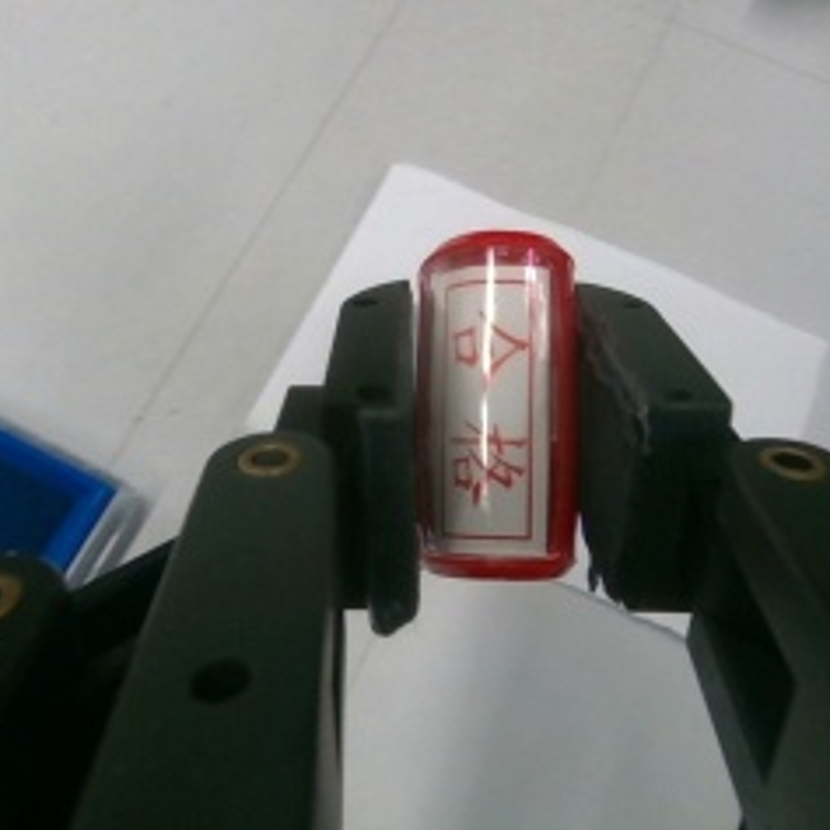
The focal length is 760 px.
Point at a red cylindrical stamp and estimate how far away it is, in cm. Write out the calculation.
Position in the image: (495, 299)
Endpoints: (497, 232), (497, 576)
Size in pixels = 576 - 232 = 344 px
True size: about 4.7 cm
Depth = focal length * true size / size in pixels = 760 * 4.7 / 344 = 10.4 cm
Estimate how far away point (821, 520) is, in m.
0.07
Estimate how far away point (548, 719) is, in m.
0.21
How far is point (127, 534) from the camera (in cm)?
21.8
